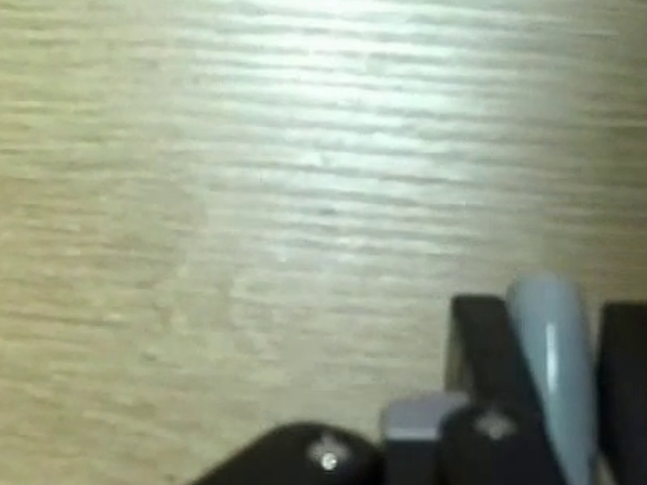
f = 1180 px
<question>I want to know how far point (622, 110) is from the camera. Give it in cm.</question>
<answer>Point (622, 110) lies at roughly 24.5 centimeters from the camera.</answer>
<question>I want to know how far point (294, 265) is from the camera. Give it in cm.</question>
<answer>Point (294, 265) lies at roughly 24.2 centimeters from the camera.</answer>
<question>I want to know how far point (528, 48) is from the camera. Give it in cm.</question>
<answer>Point (528, 48) lies at roughly 24.8 centimeters from the camera.</answer>
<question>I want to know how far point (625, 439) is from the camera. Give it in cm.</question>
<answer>Point (625, 439) lies at roughly 15.1 centimeters from the camera.</answer>
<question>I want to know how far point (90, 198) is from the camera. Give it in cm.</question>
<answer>Point (90, 198) lies at roughly 24.6 centimeters from the camera.</answer>
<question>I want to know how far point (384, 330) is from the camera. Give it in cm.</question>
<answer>Point (384, 330) lies at roughly 23.9 centimeters from the camera.</answer>
